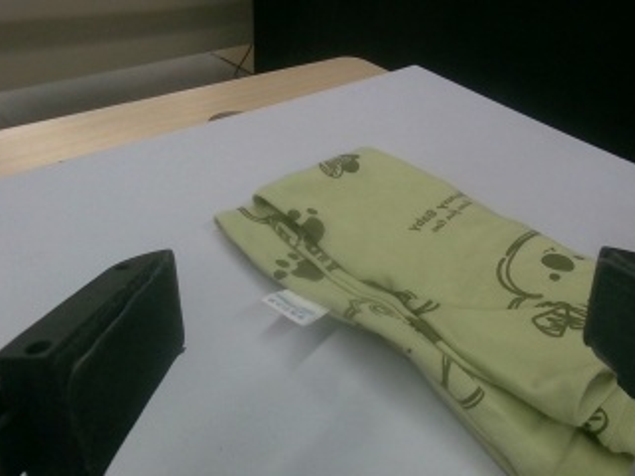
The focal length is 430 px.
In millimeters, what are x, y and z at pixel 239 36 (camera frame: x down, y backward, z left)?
(-695, -1497, 269)

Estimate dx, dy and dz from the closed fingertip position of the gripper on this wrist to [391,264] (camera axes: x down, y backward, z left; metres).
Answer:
(0.007, -0.117, -0.025)

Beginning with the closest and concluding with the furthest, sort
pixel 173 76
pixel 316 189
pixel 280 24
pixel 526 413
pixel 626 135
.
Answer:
pixel 526 413 → pixel 316 189 → pixel 626 135 → pixel 280 24 → pixel 173 76

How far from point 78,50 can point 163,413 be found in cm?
134.3

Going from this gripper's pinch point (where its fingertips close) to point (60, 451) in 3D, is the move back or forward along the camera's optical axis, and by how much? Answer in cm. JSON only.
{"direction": "back", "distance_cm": 5.2}

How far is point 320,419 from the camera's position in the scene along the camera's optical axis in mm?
182

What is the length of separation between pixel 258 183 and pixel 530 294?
18.4 cm

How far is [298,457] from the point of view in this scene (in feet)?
0.557

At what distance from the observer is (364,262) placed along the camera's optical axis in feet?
0.761

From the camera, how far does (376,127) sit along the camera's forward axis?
14.89 inches

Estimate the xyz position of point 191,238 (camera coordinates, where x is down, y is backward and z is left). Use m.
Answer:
(0.001, -0.252, 0.072)

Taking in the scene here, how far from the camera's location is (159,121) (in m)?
0.381

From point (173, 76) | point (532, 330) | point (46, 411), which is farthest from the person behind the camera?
point (173, 76)

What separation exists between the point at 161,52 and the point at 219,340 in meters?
1.396

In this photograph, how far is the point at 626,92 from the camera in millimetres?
592

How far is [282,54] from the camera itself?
117.3 centimetres

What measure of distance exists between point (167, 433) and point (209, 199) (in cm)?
14.8

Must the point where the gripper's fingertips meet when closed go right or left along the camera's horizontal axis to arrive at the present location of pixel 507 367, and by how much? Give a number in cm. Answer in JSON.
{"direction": "right", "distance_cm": 6.4}

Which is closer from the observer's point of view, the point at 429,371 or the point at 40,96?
the point at 429,371

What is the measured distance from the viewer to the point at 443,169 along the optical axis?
34.0cm

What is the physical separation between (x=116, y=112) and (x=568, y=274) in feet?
1.233

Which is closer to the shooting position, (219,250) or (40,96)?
(219,250)

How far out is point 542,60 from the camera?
666 millimetres

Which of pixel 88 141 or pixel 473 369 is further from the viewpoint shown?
pixel 88 141

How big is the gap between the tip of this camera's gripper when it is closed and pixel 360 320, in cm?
8.6

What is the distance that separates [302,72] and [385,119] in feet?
0.506

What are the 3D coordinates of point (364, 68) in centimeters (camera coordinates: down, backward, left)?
(-20.8, -52.6, -5.8)
